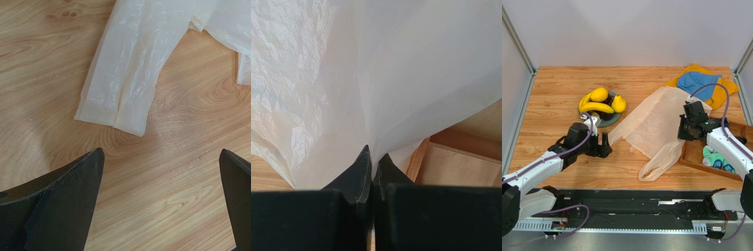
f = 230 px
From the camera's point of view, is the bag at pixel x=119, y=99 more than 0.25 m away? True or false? False
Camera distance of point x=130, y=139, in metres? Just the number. 0.199
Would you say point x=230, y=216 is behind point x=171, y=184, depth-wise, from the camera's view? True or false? False
